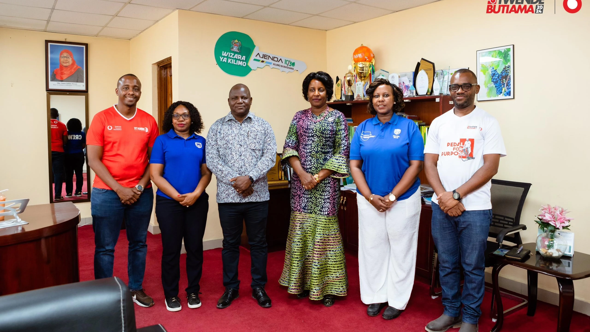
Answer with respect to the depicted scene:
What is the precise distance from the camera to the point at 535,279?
9.76 ft

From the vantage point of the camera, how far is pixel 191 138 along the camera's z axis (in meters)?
3.01

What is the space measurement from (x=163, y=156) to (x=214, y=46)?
220cm

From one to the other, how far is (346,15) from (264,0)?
100 cm

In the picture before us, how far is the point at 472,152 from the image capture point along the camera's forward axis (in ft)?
8.38

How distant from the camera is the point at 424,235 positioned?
3590 millimetres

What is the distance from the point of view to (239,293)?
3.36 metres

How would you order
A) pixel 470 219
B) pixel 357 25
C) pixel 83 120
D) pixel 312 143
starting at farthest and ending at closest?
pixel 83 120
pixel 357 25
pixel 312 143
pixel 470 219

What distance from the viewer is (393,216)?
286cm

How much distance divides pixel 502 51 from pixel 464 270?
1900 mm

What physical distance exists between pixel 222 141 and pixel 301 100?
2524mm

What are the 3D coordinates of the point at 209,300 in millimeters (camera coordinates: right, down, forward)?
(-657, 1038, 3246)

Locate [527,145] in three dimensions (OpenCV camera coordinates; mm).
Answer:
(1840, -163, 3332)

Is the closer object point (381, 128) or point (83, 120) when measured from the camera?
point (381, 128)

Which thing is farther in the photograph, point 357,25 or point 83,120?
point 83,120

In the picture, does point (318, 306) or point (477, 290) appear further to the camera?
point (318, 306)

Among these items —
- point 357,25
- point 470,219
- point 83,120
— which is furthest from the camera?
point 83,120

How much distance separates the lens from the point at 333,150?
123 inches

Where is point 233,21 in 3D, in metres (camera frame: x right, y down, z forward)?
(-0.70, -1.65, 4.82)

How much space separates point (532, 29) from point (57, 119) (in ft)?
18.4

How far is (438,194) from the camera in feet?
8.76

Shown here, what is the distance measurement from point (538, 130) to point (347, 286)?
6.25 feet

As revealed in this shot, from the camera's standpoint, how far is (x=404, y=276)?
2.92 metres
